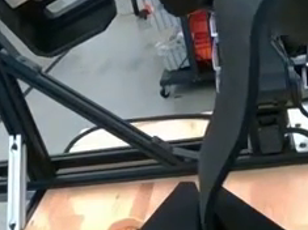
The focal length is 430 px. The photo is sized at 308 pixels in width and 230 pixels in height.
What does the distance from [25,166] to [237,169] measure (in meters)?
0.319

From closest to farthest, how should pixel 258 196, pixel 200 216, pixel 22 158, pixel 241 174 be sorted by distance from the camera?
pixel 200 216 < pixel 258 196 < pixel 241 174 < pixel 22 158

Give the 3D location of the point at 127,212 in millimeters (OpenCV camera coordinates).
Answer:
(-36, 136, 585)

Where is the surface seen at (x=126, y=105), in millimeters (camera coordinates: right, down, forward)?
(-185, -63, 2852)

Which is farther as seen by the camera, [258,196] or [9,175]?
[9,175]

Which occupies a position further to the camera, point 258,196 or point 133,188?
point 133,188

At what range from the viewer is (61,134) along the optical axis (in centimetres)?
261.1

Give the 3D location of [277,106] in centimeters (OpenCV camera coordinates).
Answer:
(16.5, -1.1, 56.6)

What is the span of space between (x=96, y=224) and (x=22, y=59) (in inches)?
9.88

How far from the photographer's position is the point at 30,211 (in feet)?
2.108

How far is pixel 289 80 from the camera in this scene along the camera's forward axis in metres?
0.541

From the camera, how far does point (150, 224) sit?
0.079 metres

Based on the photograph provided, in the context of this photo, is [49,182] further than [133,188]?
Yes

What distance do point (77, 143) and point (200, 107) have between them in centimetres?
183.9

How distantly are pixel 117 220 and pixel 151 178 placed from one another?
9.4 centimetres

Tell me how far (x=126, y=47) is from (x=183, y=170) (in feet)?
11.274

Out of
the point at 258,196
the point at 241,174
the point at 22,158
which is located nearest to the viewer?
the point at 258,196

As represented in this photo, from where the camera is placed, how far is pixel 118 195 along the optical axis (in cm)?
62.4

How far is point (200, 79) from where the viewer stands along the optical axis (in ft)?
9.054

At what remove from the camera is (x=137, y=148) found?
0.627 m

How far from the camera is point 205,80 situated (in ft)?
9.214

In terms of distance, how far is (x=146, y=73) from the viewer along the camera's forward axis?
10.688 feet

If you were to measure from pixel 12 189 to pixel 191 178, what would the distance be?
26.5 cm
